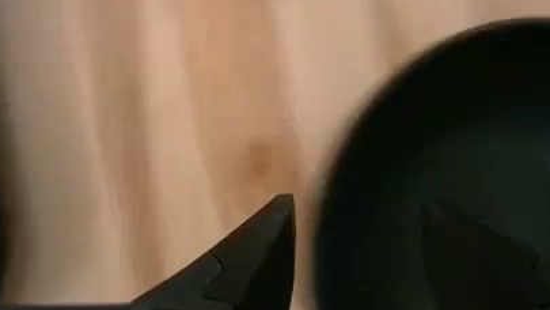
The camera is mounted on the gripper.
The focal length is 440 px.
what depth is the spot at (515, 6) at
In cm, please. 19.2 centimetres or so.
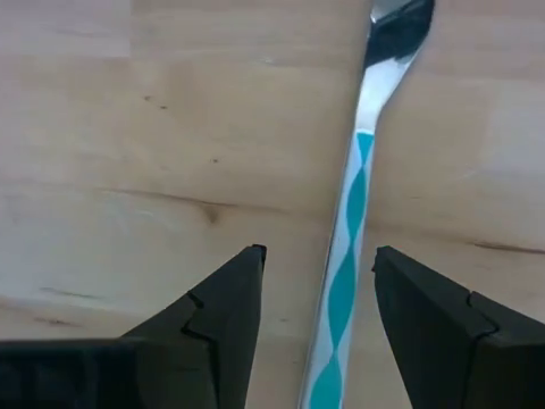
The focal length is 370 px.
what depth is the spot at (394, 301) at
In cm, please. 9.0 centimetres or so.
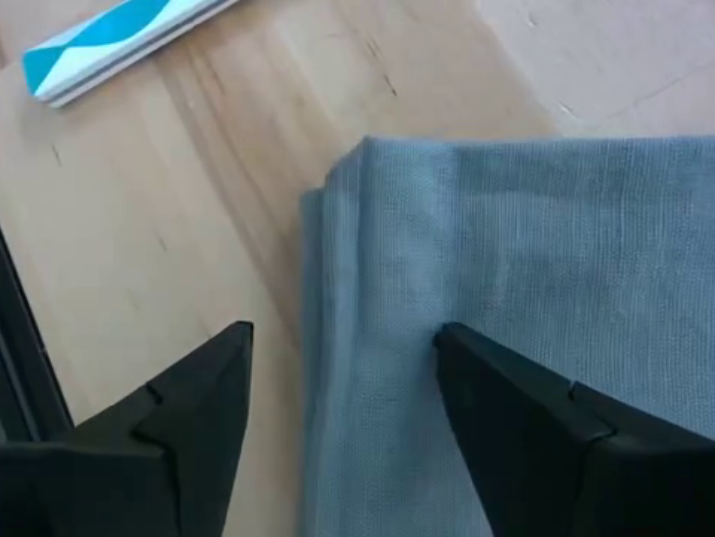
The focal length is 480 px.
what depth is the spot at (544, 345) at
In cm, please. 10.4 centimetres or so.
